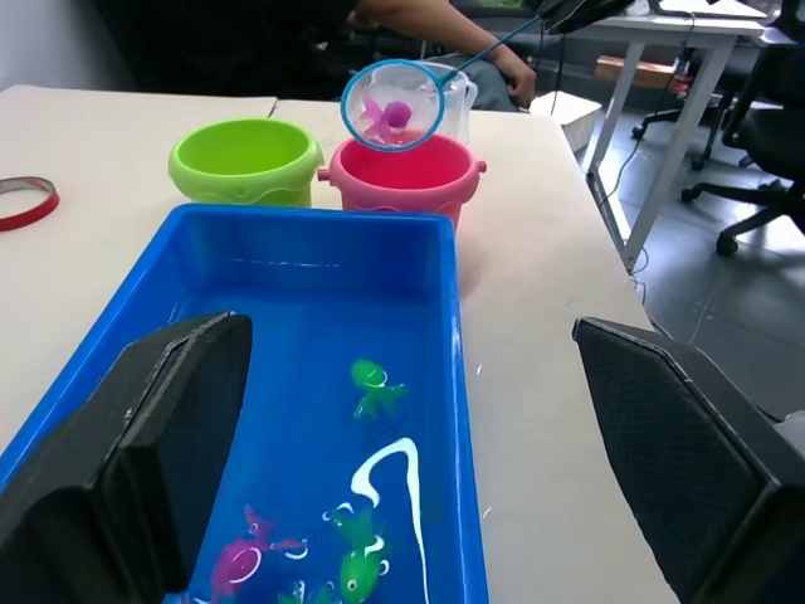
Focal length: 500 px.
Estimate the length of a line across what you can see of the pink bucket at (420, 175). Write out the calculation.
True size ~ 11.3 cm
Edge pixels: (331, 162), (477, 184)
Size in the image = sqrt((477 - 331)**2 + (184 - 162)**2) = 148 px
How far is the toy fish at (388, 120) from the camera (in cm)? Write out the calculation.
True size ~ 3.8 cm
Edge pixels: (360, 116), (407, 124)
Size in the image = sqrt((407 - 360)**2 + (124 - 116)**2) = 48 px
Depth = focal length * true size / size in the image = 500 * 3.8 / 48 = 39.6 cm
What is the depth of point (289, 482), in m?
0.256
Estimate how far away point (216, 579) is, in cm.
21.6
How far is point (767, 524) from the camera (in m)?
0.055
